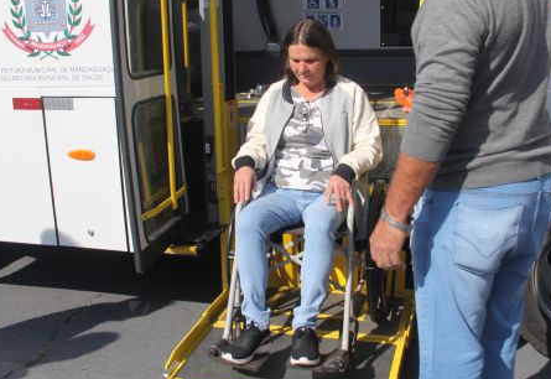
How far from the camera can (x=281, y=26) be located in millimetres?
5276

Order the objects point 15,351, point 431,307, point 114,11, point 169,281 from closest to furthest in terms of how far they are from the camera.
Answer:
point 431,307
point 114,11
point 15,351
point 169,281

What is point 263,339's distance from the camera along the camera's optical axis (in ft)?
10.7

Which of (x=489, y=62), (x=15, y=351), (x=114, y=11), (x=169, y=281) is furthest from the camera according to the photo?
(x=169, y=281)

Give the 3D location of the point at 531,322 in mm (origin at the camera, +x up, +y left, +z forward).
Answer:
(-624, -1201, 3491)

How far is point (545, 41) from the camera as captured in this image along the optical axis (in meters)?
2.12

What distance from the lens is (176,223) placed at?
3.84 metres

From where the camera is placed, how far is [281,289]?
159 inches

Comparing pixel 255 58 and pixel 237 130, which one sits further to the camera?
pixel 255 58

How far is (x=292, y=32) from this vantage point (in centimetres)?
343

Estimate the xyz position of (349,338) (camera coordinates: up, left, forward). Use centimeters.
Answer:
(-64, -32, 316)

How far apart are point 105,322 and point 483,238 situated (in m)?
2.49

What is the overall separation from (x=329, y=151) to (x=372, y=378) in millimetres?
1042

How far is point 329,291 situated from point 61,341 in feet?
4.73

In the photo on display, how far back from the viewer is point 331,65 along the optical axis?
3.55 m

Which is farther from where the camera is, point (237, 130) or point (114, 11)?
point (237, 130)

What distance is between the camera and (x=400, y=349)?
10.9 ft

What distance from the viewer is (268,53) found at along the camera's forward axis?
5224 millimetres

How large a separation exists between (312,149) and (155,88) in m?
0.85

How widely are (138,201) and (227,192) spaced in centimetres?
59

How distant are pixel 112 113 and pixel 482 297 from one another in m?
1.92

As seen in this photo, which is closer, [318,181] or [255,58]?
[318,181]

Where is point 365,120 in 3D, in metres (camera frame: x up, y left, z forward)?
(0.32, -0.43, 3.47)
